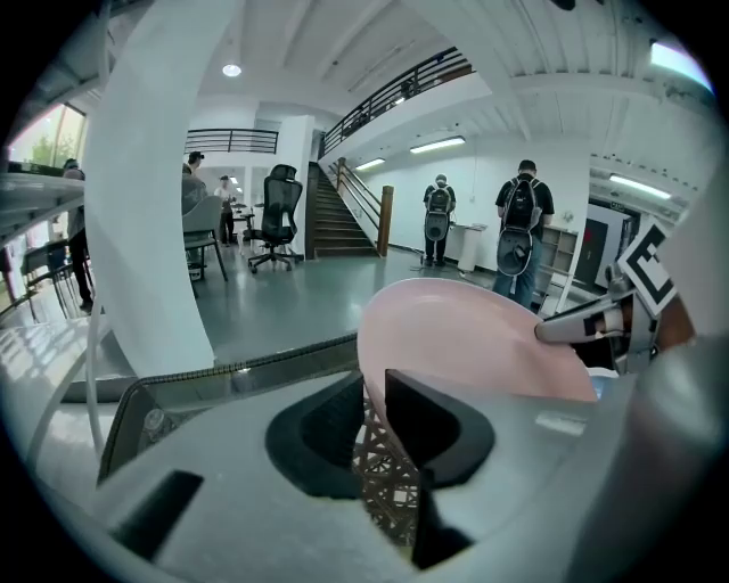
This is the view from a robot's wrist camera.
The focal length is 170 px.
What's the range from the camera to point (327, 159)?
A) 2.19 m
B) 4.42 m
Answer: B)
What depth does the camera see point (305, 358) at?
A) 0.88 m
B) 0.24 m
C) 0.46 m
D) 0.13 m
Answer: B)
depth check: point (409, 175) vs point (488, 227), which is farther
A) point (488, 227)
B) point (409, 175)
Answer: B)
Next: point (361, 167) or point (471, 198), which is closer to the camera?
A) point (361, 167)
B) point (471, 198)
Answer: B)
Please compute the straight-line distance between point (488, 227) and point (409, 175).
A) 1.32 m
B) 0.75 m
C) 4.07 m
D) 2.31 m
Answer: D)
